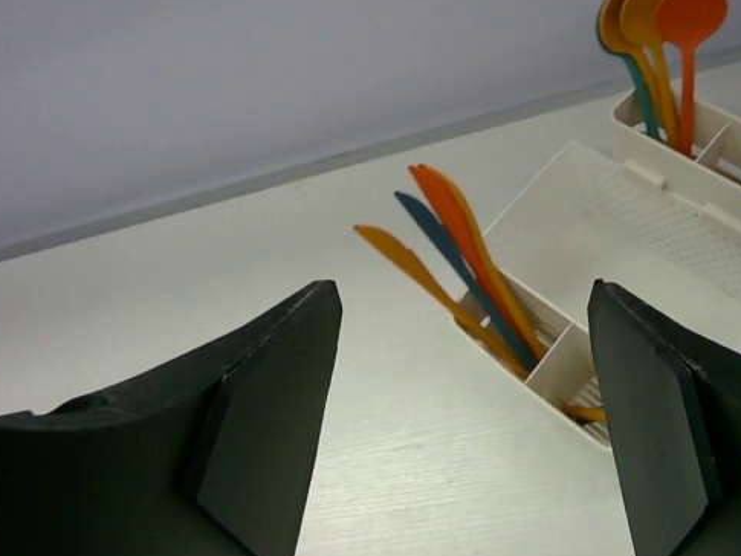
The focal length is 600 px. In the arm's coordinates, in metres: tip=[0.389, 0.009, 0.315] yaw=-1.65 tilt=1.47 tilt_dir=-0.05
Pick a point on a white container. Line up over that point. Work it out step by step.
White container: pixel (735, 150)
Spot straight below the gripper: (596, 506)
Error right in the image ≈ 0.122 m
Error up in the image ≈ 0.185 m
Image right, in the arm's axes = (cos(yaw), sin(yaw)) = (cos(-1.65), sin(-1.65)) = (-0.079, -0.997)
Image up, in the arm's axes = (-sin(yaw), cos(yaw)) = (0.997, -0.079)
Move = error right × image right + error up × image up = 0.122 × (-0.079, -0.997) + 0.185 × (0.997, -0.079) = (0.175, -0.136) m
Goal = tip + move = (0.389, 0.009) + (0.175, -0.136) = (0.564, -0.127) m
Distance to move = √(0.175² + (-0.136)²) = 0.222 m
Lined up already (within 0.02 m)? 0.222 ≥ 0.02, so no
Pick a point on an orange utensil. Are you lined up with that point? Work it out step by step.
Orange utensil: pixel (691, 12)
Spot straight below the gripper: (596, 506)
Error right in the image ≈ 0.102 m
Error up in the image ≈ 0.226 m
Image right, in the arm's axes = (cos(yaw), sin(yaw)) = (cos(-1.65), sin(-1.65)) = (-0.079, -0.997)
Image up, in the arm's axes = (-sin(yaw), cos(yaw)) = (0.997, -0.079)
Move = error right × image right + error up × image up = 0.102 × (-0.079, -0.997) + 0.226 × (0.997, -0.079) = (0.217, -0.120) m
Goal = tip + move = (0.389, 0.009) + (0.217, -0.120) = (0.606, -0.111) m
Distance to move = √(0.217² + (-0.120)²) = 0.248 m
Lined up (within 0.02 m)? 0.248 ≥ 0.02, so no
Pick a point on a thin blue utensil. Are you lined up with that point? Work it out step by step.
Thin blue utensil: pixel (416, 208)
Spot straight below the gripper: (596, 506)
Error right in the image ≈ -0.063 m
Error up in the image ≈ 0.121 m
Image right, in the arm's axes = (cos(yaw), sin(yaw)) = (cos(-1.65), sin(-1.65)) = (-0.079, -0.997)
Image up, in the arm's axes = (-sin(yaw), cos(yaw)) = (0.997, -0.079)
Move = error right × image right + error up × image up = -0.063 × (-0.079, -0.997) + 0.121 × (0.997, -0.079) = (0.126, 0.053) m
Goal = tip + move = (0.389, 0.009) + (0.126, 0.053) = (0.515, 0.062) m
Distance to move = √(0.126² + 0.053²) = 0.137 m
Lined up (within 0.02 m)? 0.137 ≥ 0.02, so no
